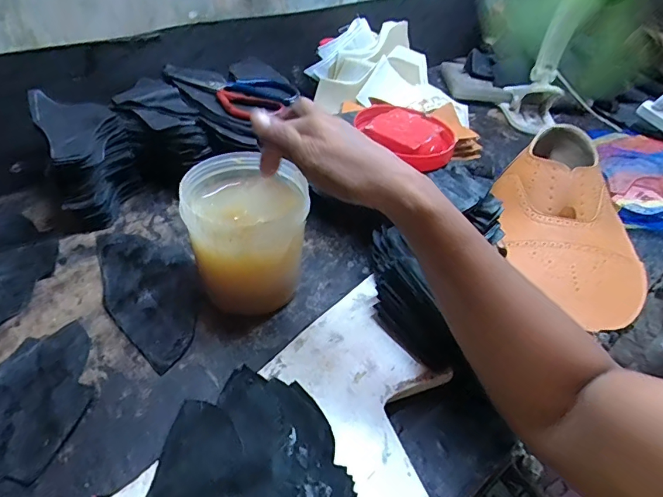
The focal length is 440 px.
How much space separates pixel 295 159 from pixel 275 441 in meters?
0.20

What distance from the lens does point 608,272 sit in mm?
531

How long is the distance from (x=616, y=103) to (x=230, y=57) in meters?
0.72

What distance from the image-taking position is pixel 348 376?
396 millimetres

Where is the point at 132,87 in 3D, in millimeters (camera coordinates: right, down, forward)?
(-290, -234, 646)

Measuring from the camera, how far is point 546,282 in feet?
1.74

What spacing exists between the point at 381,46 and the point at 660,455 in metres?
0.73

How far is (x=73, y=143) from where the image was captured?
1.663ft

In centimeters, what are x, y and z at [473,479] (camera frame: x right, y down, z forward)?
(11.5, 18.7, 35.9)

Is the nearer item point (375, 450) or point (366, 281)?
point (375, 450)

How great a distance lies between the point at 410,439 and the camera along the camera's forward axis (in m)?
0.38

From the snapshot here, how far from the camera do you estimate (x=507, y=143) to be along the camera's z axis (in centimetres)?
77.3

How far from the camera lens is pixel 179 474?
0.31 m

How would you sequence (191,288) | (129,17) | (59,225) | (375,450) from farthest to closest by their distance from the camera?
1. (129,17)
2. (59,225)
3. (191,288)
4. (375,450)

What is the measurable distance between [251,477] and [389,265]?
223 millimetres

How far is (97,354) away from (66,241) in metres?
0.18

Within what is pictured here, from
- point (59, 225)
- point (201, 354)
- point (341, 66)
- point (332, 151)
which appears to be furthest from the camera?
point (341, 66)

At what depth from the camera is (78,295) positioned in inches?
18.54

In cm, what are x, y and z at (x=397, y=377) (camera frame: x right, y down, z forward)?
(5.9, 11.6, 39.8)

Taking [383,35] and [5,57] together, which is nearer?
[5,57]

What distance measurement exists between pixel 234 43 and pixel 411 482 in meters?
0.66

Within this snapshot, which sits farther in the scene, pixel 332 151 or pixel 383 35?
pixel 383 35

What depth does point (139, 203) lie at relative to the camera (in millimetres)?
589
